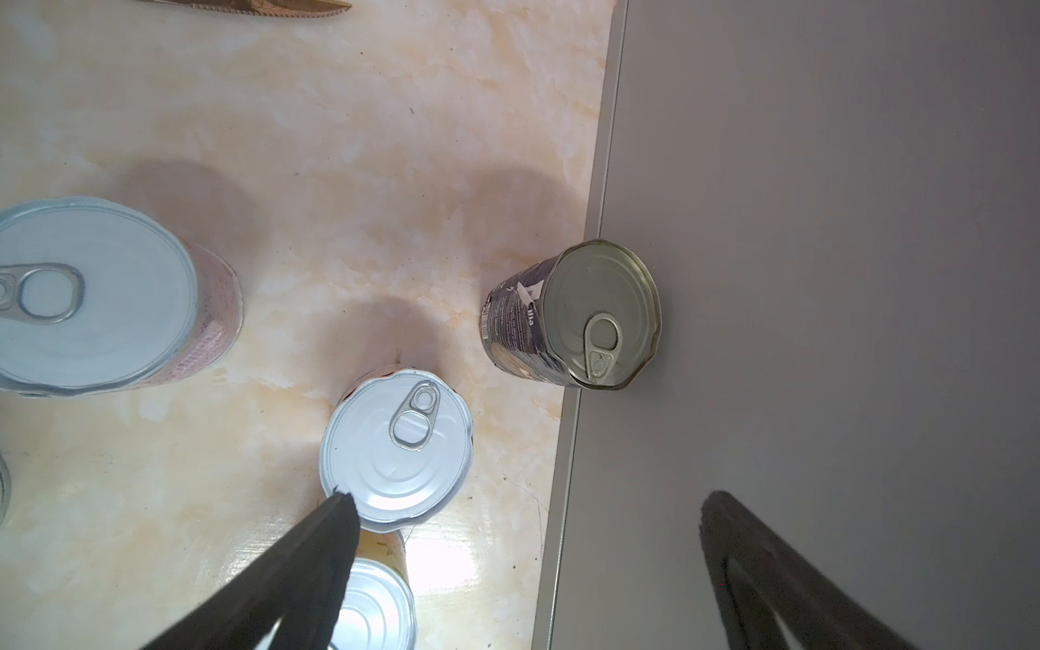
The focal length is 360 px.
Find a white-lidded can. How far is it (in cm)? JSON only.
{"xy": [398, 434], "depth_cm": 18.5}
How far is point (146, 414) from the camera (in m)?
0.192
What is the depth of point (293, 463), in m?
0.216
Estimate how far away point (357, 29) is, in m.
0.252
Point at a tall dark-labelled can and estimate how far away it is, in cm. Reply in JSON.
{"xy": [572, 317], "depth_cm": 18.1}
